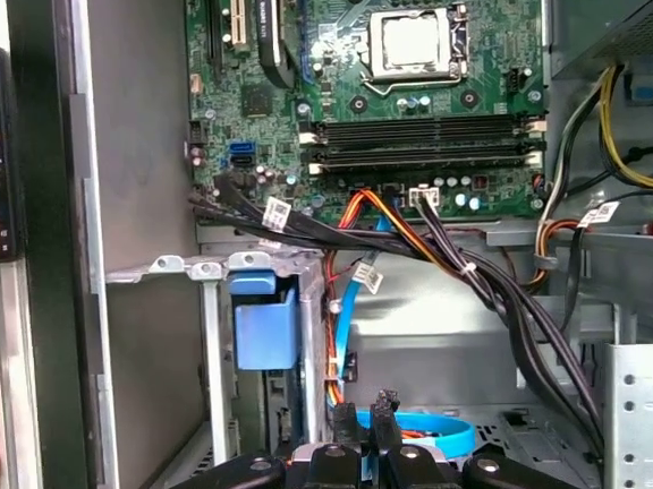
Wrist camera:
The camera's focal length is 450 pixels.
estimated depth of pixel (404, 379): 13.1 in.
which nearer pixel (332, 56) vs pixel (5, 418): Pixel (332, 56).
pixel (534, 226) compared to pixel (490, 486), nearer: Pixel (490, 486).
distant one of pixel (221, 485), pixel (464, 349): Pixel (464, 349).
